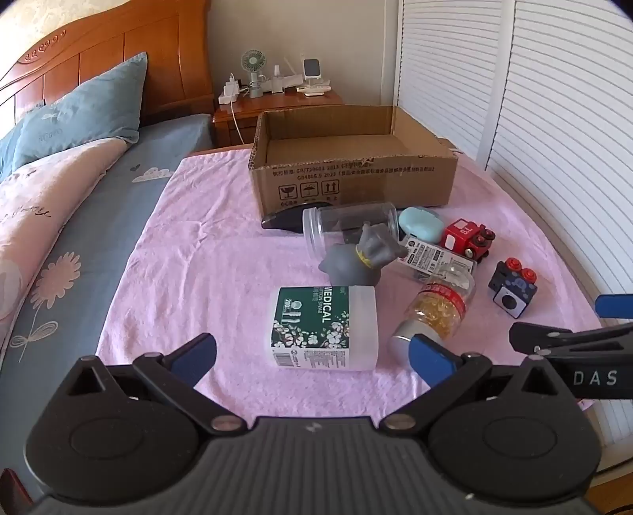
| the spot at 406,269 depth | 287 millimeters |
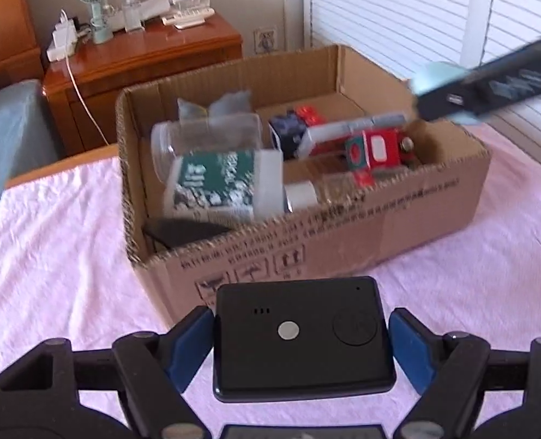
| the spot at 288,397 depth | 128 millimeters |
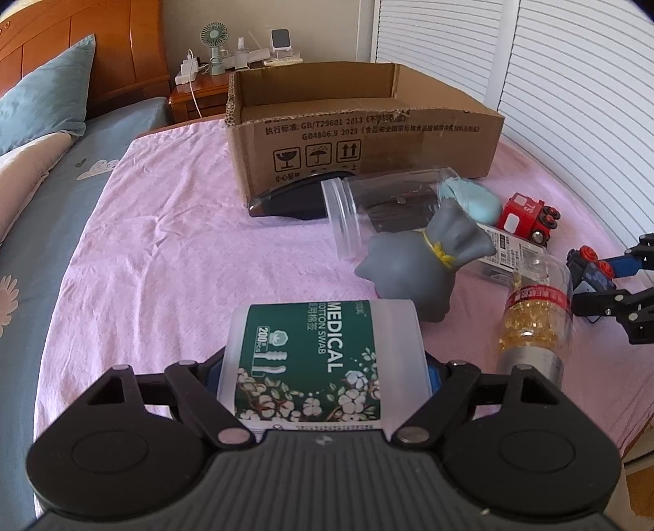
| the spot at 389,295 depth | 166 millimeters |
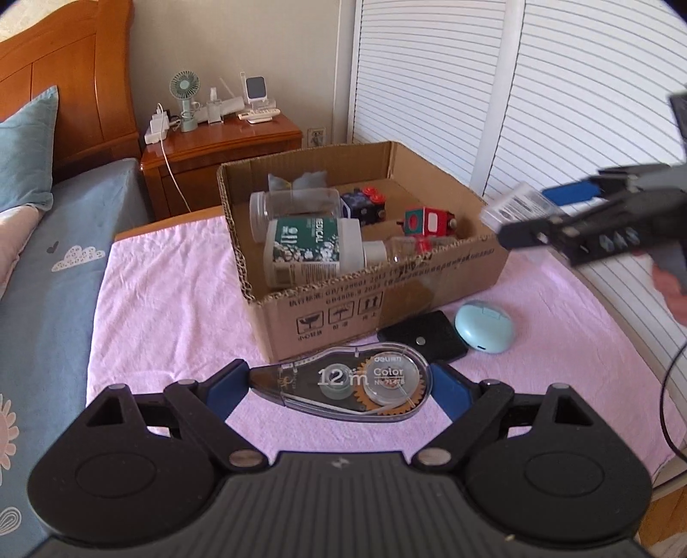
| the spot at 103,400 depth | 73 millimeters |
